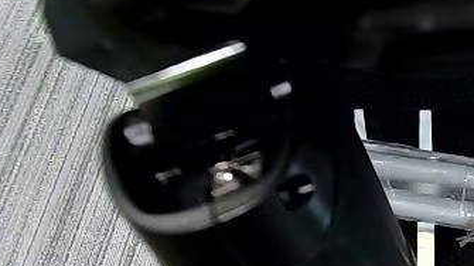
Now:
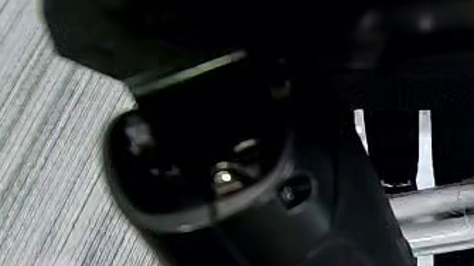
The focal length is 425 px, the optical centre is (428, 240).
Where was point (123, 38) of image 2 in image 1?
on the gripper
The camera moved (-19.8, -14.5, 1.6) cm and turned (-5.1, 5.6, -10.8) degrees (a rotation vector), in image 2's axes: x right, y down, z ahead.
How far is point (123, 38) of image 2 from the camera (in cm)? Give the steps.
In image 1: it moves with the camera, so can't triangulate
Depth ≈ 5.0 cm
